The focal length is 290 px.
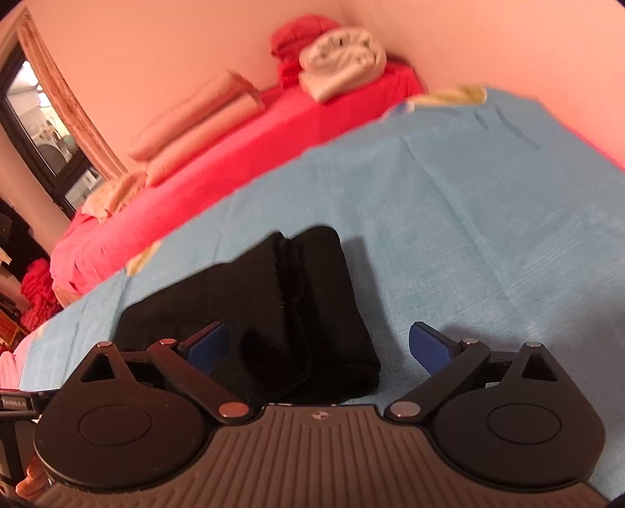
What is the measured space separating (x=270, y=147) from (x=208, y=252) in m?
0.530

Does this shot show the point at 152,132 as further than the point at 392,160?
Yes

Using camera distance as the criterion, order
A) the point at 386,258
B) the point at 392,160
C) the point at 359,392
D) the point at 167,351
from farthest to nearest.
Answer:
the point at 392,160
the point at 386,258
the point at 359,392
the point at 167,351

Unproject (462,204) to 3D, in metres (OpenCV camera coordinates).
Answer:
(0.118, -0.040, 0.214)

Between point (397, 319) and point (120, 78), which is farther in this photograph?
point (120, 78)

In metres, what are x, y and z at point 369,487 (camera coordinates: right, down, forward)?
(0.009, 0.038, 0.036)

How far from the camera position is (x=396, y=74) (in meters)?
0.702

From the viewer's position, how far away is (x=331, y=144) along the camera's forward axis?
390mm

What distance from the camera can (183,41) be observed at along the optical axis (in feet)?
3.321

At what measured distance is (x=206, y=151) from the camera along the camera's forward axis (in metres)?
0.882

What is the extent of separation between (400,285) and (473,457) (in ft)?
0.523

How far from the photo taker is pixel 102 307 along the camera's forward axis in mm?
433

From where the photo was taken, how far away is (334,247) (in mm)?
187

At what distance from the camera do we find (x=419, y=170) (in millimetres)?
263

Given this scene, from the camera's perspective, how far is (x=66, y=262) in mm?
982

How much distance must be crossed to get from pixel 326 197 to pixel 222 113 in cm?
77.0

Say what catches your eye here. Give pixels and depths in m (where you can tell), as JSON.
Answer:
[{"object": "blue bedsheet", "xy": [469, 219], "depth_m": 0.202}, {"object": "pants", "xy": [274, 313]}]

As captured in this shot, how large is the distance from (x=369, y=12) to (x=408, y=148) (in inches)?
33.90
